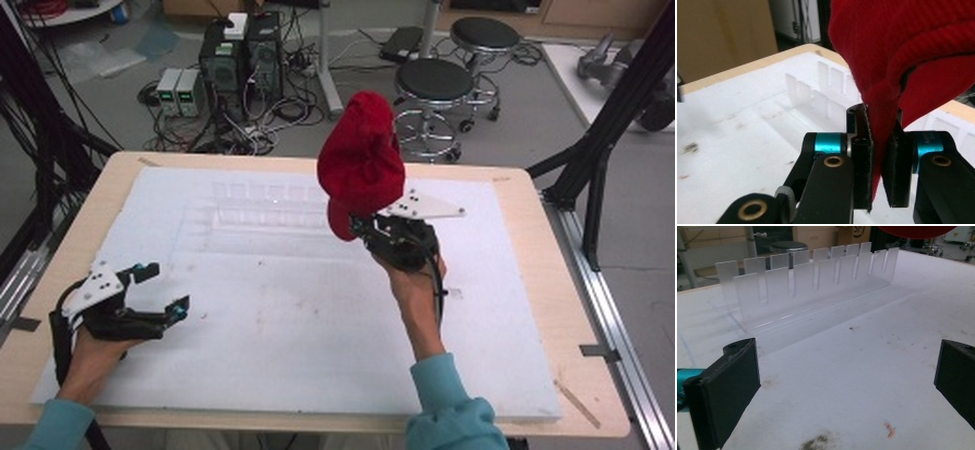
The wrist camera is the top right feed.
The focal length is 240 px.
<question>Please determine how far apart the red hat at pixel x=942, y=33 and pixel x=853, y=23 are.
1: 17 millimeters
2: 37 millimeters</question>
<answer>2: 37 millimeters</answer>
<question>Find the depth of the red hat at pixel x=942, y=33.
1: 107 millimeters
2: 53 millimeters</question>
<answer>2: 53 millimeters</answer>
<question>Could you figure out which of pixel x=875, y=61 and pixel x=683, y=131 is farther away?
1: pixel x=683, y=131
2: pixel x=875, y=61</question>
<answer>1: pixel x=683, y=131</answer>
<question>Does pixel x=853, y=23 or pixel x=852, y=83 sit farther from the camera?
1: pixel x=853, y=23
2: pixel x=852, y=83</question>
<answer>2: pixel x=852, y=83</answer>
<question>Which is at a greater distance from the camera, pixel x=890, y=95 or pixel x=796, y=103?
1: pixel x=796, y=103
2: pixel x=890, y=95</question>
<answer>1: pixel x=796, y=103</answer>
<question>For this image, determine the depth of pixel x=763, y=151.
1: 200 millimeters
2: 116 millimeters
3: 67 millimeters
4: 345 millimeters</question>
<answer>4: 345 millimeters</answer>
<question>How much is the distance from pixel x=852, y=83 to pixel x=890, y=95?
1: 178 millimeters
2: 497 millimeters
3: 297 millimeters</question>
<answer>3: 297 millimeters</answer>
